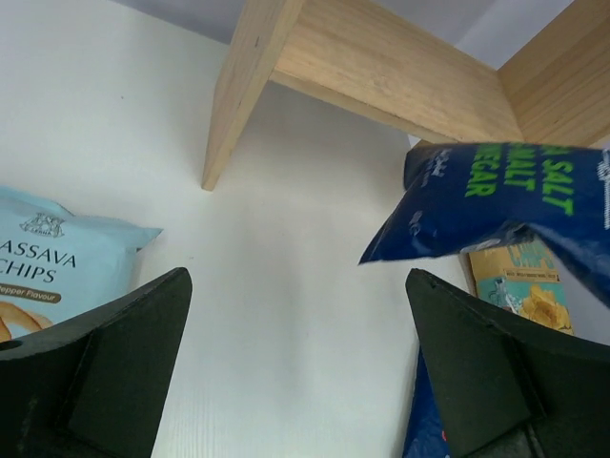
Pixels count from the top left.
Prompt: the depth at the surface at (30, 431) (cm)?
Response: Approximately 6.5 centimetres.

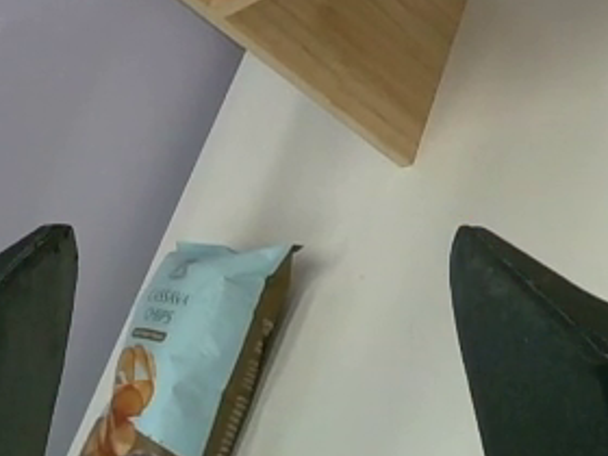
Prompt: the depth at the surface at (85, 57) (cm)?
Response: Approximately 99.0 centimetres.

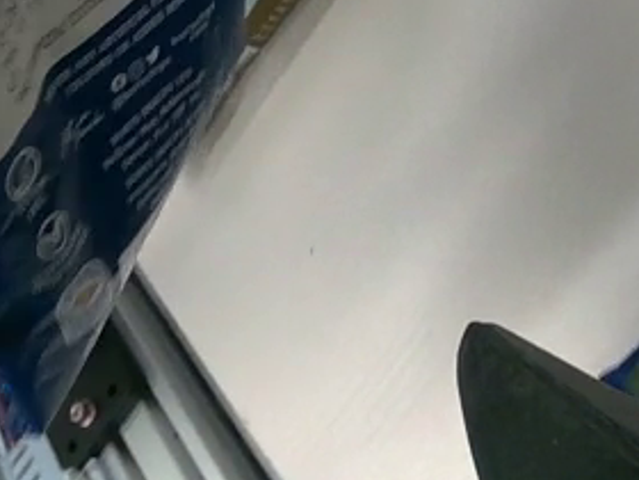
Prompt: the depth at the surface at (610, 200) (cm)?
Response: Approximately 32.1 centimetres.

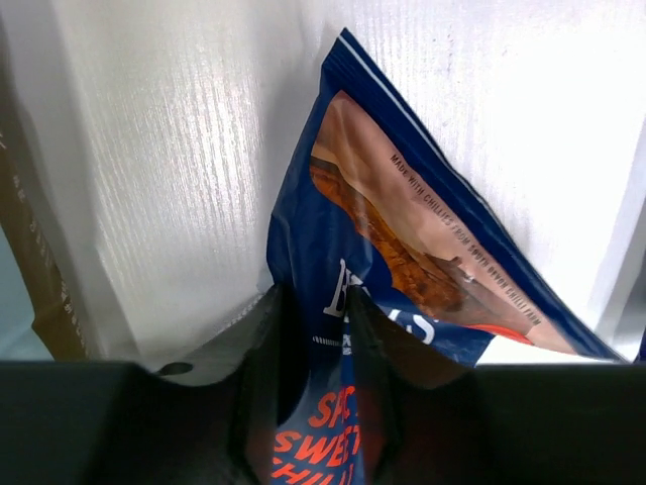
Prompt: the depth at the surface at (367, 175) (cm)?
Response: Approximately 12.4 centimetres.

